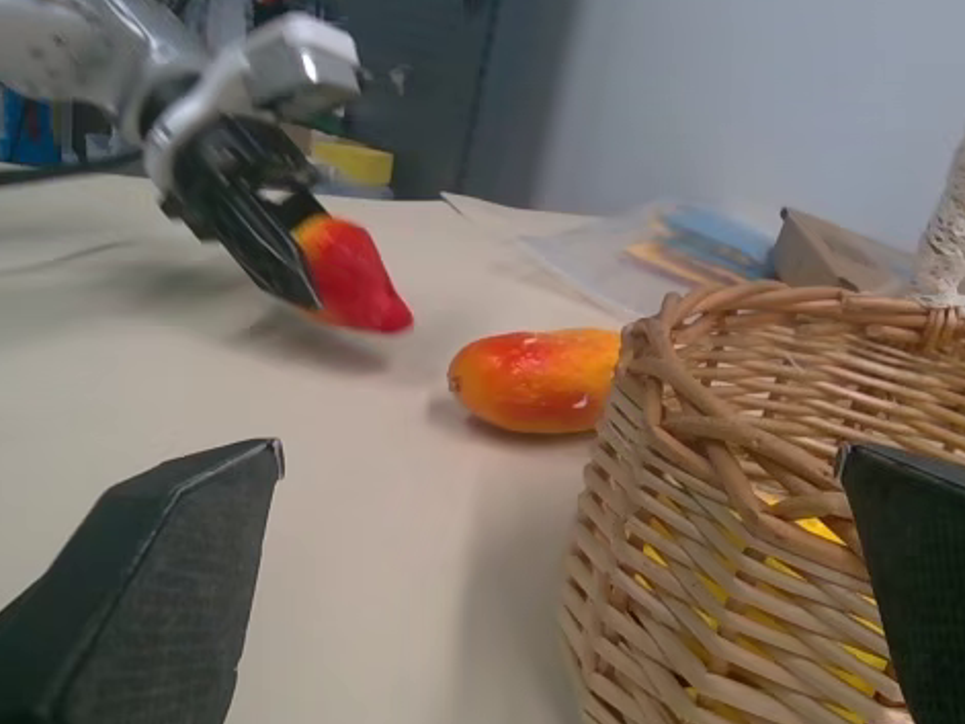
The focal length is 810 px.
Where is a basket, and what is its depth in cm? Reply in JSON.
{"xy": [746, 716], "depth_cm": 17.9}
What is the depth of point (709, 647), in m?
0.17
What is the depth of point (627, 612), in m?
0.20
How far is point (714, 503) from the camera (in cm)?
16.7
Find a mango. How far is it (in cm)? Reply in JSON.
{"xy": [523, 382], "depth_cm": 36.0}
